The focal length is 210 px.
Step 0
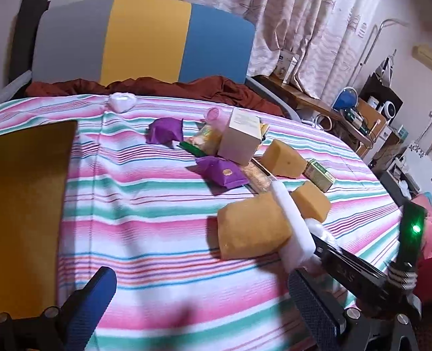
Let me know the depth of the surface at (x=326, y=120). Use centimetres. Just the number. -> 126.5
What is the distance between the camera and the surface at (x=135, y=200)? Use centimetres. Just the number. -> 22.5
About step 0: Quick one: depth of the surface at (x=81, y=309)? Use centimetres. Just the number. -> 5.6
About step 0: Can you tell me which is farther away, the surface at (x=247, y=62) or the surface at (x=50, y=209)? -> surface at (x=247, y=62)
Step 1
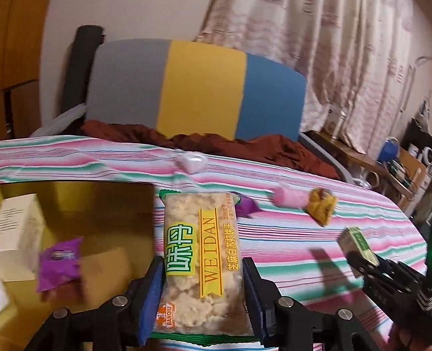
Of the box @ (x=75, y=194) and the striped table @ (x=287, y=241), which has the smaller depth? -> box
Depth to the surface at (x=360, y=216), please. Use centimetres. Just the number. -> 43.4
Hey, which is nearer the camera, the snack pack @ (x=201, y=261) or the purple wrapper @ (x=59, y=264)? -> snack pack
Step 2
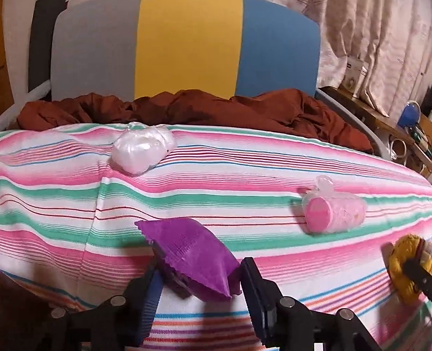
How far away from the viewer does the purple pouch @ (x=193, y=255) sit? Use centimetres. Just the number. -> 9.2
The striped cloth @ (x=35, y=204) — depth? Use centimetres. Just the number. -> 13.6
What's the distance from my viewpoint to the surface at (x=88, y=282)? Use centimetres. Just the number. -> 10.0
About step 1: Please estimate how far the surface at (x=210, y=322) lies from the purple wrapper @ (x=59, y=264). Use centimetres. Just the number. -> 15.7
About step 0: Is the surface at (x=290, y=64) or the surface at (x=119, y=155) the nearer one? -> surface at (x=119, y=155)
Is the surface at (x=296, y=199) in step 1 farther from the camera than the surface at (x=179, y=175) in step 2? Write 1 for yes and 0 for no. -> 1
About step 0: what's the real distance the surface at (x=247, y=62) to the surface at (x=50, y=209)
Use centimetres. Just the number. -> 115.1
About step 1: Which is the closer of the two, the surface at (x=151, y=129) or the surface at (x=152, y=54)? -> surface at (x=151, y=129)
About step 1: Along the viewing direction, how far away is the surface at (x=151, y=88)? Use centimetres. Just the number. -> 87.1
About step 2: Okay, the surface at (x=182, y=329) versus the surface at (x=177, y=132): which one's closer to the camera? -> surface at (x=182, y=329)
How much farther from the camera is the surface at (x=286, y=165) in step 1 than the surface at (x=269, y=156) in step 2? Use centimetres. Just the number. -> 40.1
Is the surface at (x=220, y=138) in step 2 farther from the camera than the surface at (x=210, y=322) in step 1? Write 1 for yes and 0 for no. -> 1
